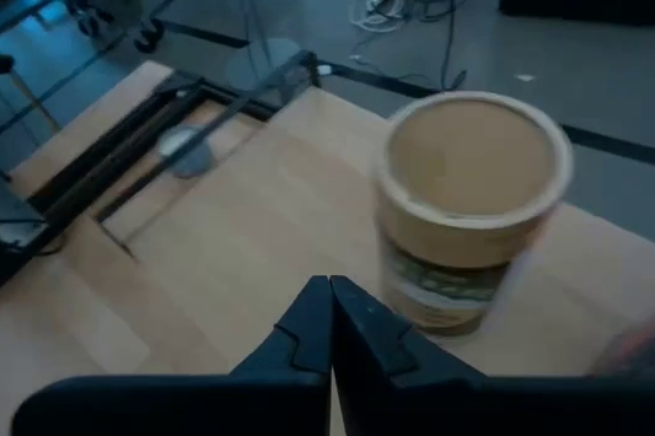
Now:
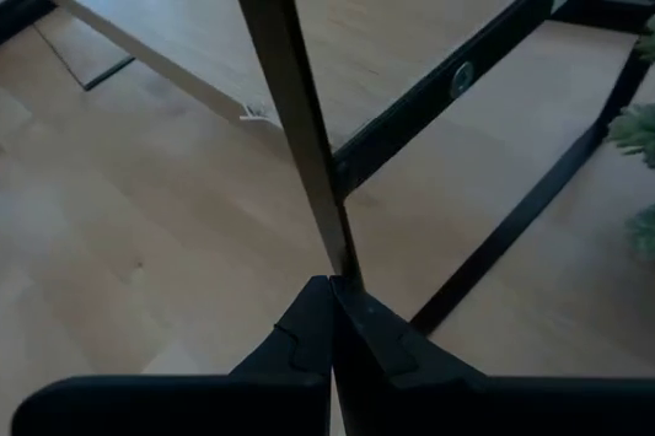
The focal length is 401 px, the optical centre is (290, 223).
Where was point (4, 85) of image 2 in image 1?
[99, 286]
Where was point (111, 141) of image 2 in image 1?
hidden
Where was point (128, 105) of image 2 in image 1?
hidden
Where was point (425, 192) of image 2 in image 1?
out of view
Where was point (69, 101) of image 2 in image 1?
[190, 330]
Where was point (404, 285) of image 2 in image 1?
out of view
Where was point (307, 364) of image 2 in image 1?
on the gripper
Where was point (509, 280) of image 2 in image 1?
out of view
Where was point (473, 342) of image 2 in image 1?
out of view
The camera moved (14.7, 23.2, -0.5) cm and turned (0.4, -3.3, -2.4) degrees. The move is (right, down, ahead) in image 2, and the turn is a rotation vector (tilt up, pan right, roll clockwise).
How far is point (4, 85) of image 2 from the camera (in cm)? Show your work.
Match in image 1: (99, 286)
Lens distortion: small
With the camera's turn undone = (99, 286) rotated by (-0.4, 3.3, 2.4) degrees = (124, 280)
Disparity in y = 280 - 85 = 195 px
Pixels from centre = 280 - 223 = 57 px
Depth = (focal length * move down - pixels from centre * move ahead) / disparity = (401 * 23.2 - 57 * (-0.5)) / 195 = (9303.2 - (-28.5)) / 195 = 9331.7 / 195 = 47.9 cm
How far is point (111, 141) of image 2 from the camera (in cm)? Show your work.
Match in image 1: hidden, so can't triangulate
Estimated depth ~ 34.8 cm
